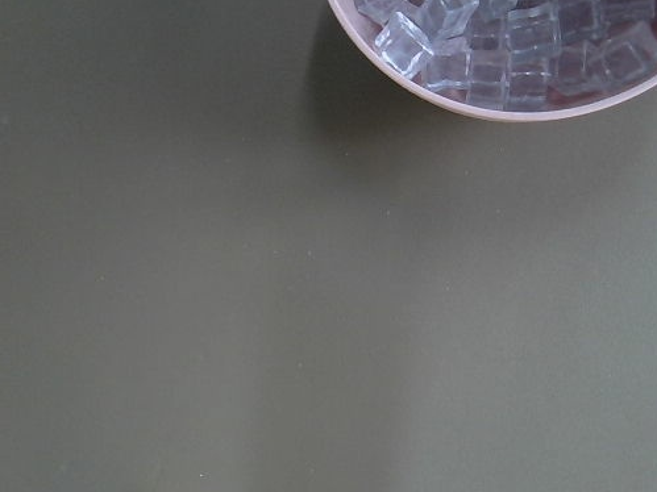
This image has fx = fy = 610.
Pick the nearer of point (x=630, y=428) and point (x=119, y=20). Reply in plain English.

point (x=630, y=428)

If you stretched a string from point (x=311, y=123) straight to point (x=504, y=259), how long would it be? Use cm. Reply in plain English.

My estimate is 14.4cm.

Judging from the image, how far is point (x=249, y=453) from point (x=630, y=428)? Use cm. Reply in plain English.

About 22.7cm apart.

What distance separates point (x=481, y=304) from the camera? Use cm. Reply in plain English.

That's 35.9cm.

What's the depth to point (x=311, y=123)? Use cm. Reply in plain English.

About 37.8cm from the camera.

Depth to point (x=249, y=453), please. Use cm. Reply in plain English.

It's about 38.3cm away.

